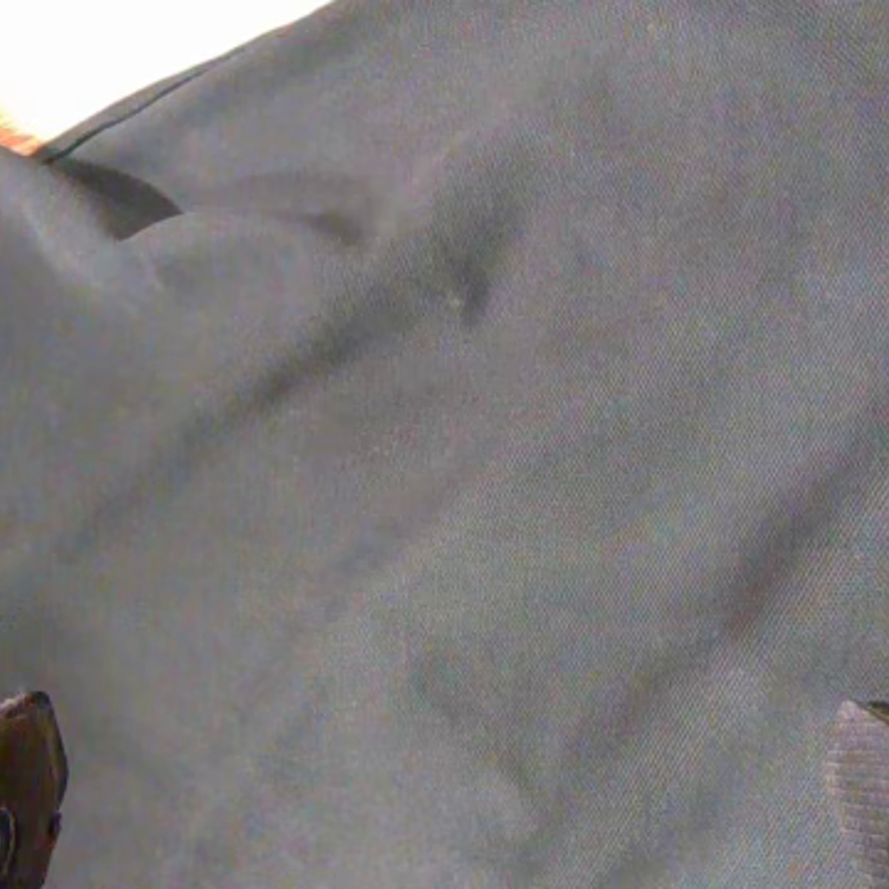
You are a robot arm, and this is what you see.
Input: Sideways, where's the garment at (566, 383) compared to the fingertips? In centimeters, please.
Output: Roughly 2.3 cm right.
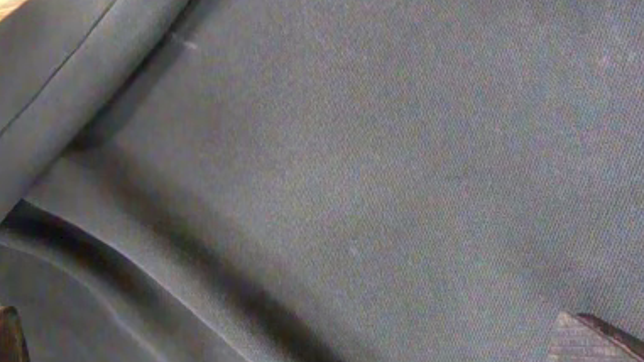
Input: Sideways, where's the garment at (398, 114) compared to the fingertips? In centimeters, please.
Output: Roughly 3.1 cm right.
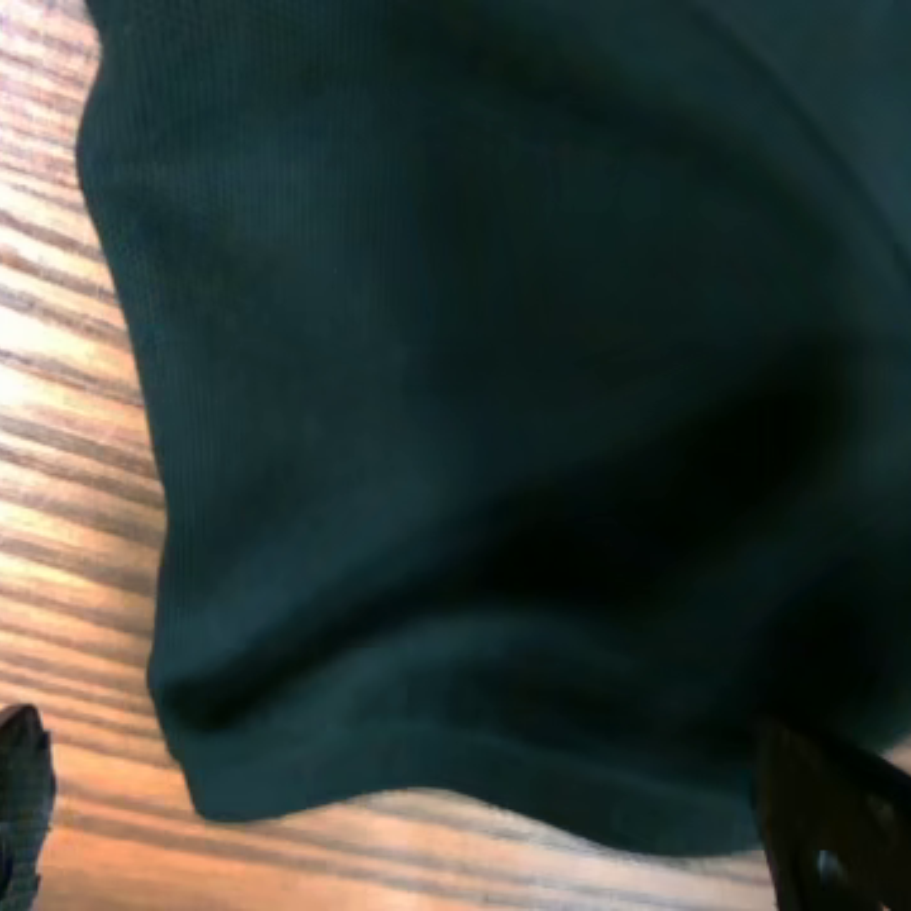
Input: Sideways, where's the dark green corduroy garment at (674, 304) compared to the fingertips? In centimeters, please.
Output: Roughly 4.1 cm right.
